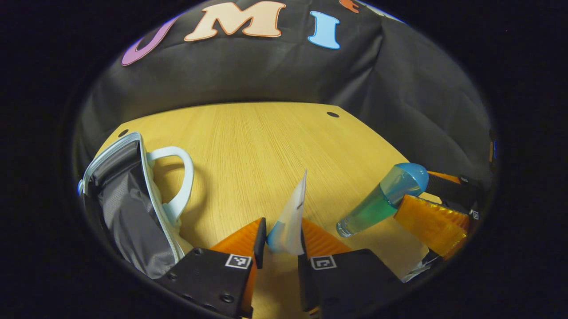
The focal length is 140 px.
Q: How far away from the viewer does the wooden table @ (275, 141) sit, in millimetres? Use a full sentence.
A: From the lens, the wooden table @ (275, 141) is about 310mm away.
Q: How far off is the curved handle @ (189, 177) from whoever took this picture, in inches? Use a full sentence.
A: The curved handle @ (189, 177) has a depth from the camera of 6.0in.
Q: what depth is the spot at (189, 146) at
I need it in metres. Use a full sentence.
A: The range from the camera to the spot at (189, 146) is 0.257m.
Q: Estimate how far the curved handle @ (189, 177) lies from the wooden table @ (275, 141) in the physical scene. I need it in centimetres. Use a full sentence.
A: A straight line from the wooden table @ (275, 141) to the curved handle @ (189, 177) would be 20.1cm long.
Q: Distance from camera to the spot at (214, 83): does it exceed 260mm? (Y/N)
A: Y.
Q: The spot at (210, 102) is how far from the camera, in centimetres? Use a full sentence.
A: Relative to the camera, the spot at (210, 102) sits at a depth of 44.7cm.
